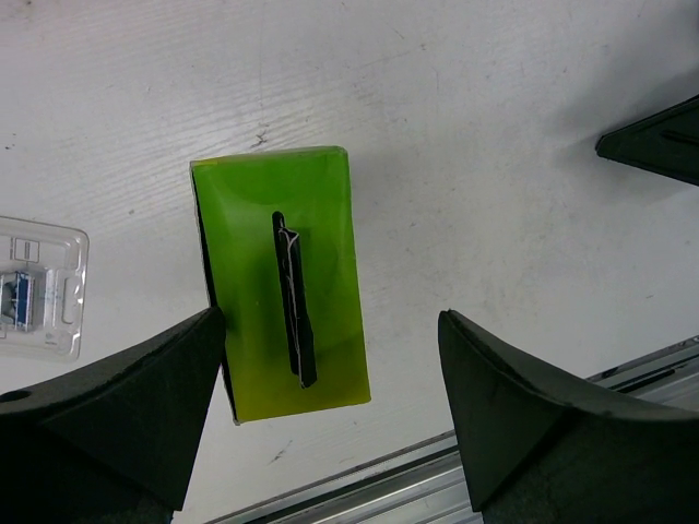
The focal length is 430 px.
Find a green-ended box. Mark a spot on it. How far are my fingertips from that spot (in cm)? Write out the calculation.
Where the fingertips would meet: at (332, 316), depth: about 14.9 cm
Green-ended box: at (299, 182), depth: about 14.3 cm
Ahead = object depth - fingertip depth = 14.3 - 14.9 = -0.6 cm
Right of the fingertips: about -1.1 cm
Down from the fingertips: about -4.5 cm
Distance = sqrt(ahead^2 + right^2 + down^2) = sqrt((-0.6)^2 + (-1.1)^2 + (-4.5)^2) = 4.7 cm
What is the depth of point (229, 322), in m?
0.150
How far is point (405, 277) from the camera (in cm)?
35.2
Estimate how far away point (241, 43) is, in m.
0.299
